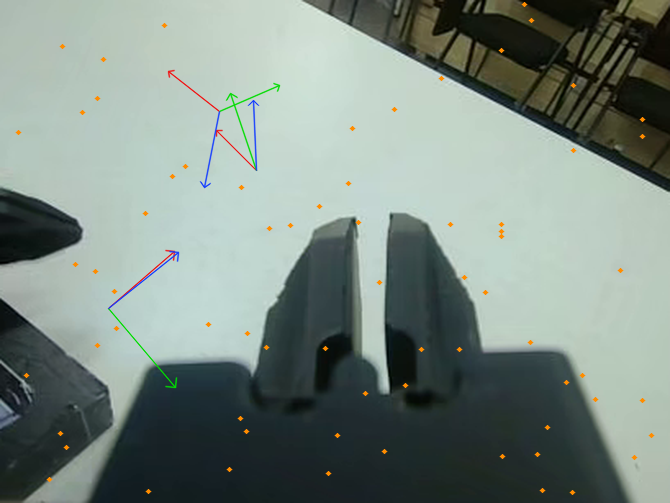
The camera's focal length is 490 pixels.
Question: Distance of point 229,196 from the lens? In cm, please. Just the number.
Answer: 32.4

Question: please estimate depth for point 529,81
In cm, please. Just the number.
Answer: 224.2

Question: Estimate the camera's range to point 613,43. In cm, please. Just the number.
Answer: 191.7

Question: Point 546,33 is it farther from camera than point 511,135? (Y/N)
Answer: Y.

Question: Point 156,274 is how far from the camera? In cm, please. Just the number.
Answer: 26.1

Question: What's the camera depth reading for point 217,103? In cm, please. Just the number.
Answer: 41.0

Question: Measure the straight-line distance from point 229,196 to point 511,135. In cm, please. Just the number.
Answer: 32.6

